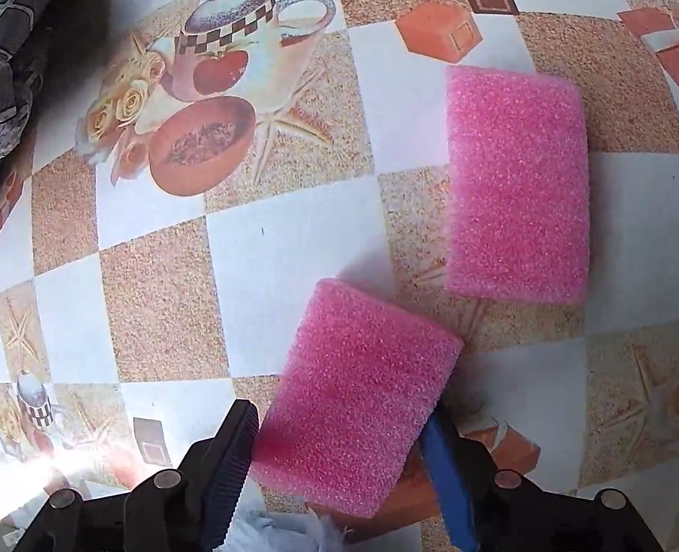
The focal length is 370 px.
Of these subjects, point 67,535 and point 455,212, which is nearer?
point 67,535

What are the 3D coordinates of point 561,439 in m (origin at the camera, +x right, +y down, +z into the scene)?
(0.082, 0.058, 0.109)

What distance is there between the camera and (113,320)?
0.149 meters

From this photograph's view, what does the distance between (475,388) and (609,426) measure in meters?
0.060

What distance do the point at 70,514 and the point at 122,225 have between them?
12.6 cm

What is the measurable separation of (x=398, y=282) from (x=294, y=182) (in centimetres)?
5.0

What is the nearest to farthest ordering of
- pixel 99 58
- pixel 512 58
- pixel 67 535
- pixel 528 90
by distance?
1. pixel 67 535
2. pixel 528 90
3. pixel 512 58
4. pixel 99 58

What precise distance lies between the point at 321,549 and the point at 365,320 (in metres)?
0.084

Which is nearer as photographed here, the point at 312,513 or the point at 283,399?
the point at 283,399

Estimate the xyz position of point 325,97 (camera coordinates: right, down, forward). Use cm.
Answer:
(-0.5, -6.5, 12.5)

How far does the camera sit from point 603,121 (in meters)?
0.102

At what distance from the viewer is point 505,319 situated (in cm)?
11.4

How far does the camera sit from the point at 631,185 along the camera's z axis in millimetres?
101

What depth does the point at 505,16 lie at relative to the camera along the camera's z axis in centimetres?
10.8

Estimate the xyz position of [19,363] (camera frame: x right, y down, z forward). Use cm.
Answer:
(-21.2, 5.1, 17.3)

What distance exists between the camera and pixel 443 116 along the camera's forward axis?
116 millimetres

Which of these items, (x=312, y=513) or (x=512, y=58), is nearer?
(x=512, y=58)

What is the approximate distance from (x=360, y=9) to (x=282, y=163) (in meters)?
0.073

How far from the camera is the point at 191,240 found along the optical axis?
0.137 metres

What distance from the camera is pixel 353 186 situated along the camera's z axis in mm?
123

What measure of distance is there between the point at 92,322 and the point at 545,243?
0.190m

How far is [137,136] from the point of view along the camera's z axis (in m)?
0.144

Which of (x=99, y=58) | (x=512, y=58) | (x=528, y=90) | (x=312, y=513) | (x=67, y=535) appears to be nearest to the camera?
(x=67, y=535)
